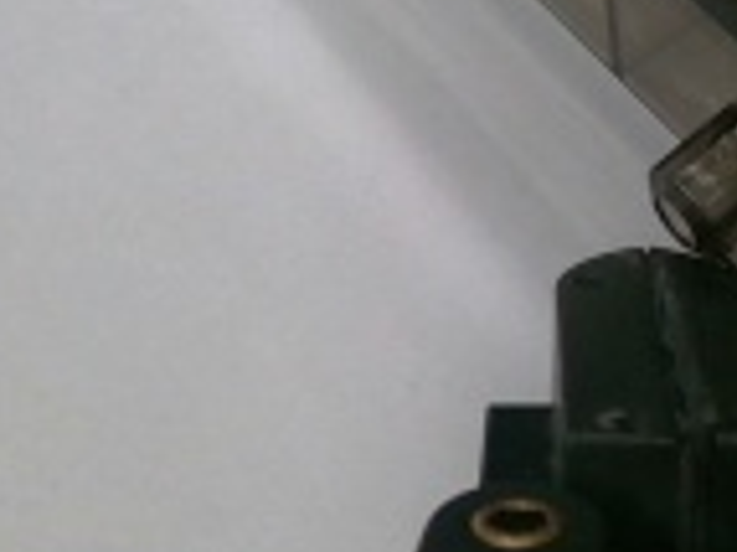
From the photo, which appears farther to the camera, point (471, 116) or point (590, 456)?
point (471, 116)

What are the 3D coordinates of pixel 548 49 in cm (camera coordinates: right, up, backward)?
(2.1, 2.7, -13.0)

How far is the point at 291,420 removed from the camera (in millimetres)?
121

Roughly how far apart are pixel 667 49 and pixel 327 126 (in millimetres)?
46

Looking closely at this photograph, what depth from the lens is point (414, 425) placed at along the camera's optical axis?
116 millimetres

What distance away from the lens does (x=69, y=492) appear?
0.12 m

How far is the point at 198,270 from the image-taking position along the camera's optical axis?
0.13 metres

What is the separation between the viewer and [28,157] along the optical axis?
145mm

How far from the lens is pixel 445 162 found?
128mm

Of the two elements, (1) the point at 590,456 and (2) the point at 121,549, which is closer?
(1) the point at 590,456

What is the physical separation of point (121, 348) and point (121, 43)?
0.04 m

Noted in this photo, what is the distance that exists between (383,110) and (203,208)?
24 mm

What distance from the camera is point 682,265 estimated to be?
8.4 centimetres

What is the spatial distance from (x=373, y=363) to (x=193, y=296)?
23 mm

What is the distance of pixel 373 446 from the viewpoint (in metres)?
0.12

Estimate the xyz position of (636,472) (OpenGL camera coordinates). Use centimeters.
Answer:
(1.6, -1.2, -6.7)

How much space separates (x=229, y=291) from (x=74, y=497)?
2.7 centimetres

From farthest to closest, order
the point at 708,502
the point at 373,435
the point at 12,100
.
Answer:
1. the point at 12,100
2. the point at 373,435
3. the point at 708,502

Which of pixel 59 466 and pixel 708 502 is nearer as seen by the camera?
pixel 708 502

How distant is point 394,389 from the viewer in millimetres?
119

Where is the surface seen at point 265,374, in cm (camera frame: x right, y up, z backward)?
(-1.1, -1.1, -12.4)

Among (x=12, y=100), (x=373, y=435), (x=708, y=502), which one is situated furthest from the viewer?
(x=12, y=100)
